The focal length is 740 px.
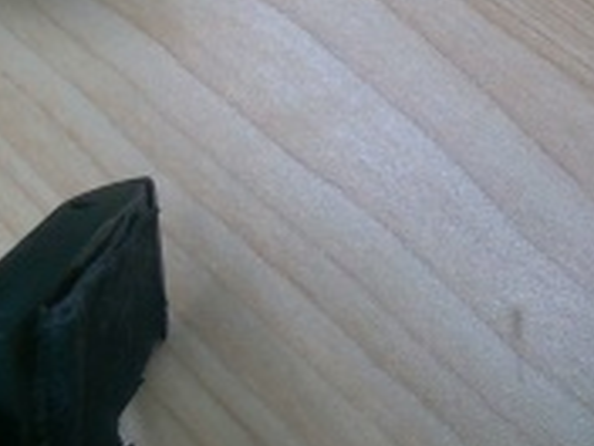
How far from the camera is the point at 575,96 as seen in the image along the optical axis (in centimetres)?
11.6

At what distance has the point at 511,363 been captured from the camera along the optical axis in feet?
0.327

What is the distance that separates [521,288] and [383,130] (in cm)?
3.3

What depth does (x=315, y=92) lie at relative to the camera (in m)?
0.121

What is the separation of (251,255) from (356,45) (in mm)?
41

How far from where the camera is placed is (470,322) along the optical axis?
0.337 ft

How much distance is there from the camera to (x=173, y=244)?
0.112 metres

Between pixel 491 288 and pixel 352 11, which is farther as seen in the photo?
pixel 352 11

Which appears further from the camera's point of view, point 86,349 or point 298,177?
point 298,177

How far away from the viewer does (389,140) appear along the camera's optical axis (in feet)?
0.380

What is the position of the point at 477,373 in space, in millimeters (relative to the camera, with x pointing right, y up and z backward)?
(25, -20, -100)

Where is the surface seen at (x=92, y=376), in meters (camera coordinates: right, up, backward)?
(-0.019, -0.014, -0.073)

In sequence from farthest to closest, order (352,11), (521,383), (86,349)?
(352,11), (521,383), (86,349)

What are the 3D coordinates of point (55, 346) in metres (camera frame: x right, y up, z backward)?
(-0.020, -0.010, -0.066)

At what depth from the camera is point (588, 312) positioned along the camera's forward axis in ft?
0.333

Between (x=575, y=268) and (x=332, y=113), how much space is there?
0.148ft

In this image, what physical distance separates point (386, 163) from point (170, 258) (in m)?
0.036

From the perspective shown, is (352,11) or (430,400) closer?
(430,400)

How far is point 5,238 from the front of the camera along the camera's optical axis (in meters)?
0.115

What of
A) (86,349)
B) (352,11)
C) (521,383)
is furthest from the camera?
(352,11)

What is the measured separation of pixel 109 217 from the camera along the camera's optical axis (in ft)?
0.266

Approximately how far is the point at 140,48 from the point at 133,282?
0.190 ft

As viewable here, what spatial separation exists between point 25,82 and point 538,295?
0.296 feet
